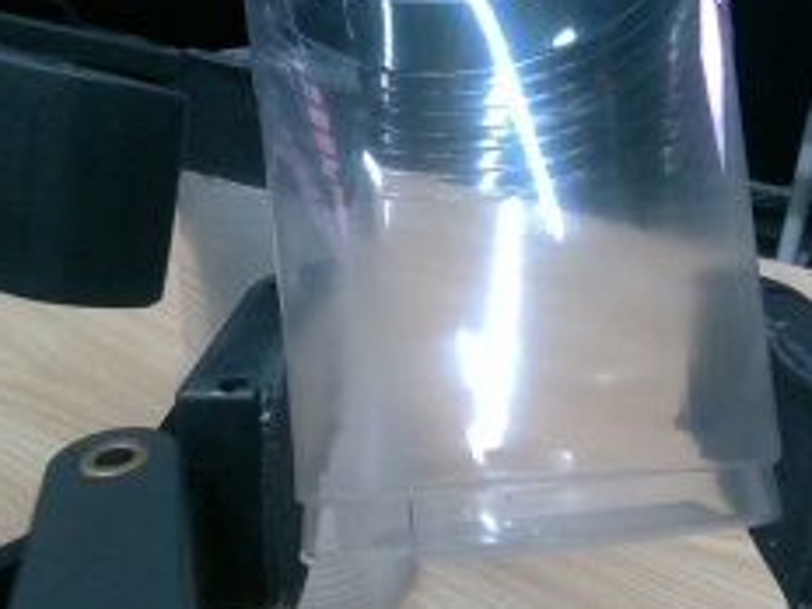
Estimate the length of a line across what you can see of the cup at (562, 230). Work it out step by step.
Physical span ~ 5.1 cm
Opposite edges: (278, 255), (749, 215)
Span in pixels = sqrt((749 - 278)**2 + (255 - 215)**2) = 473 px
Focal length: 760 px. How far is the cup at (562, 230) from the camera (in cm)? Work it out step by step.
Distance from the camera = focal length * physical span / span in pixels = 760 * 5.1 / 473 = 8.2 cm
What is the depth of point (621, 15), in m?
0.078
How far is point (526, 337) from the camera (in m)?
0.077
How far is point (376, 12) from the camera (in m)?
0.078
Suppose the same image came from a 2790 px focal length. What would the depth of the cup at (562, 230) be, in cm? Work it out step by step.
Distance from the camera = focal length * physical span / span in pixels = 2790 * 5.1 / 473 = 30.1 cm
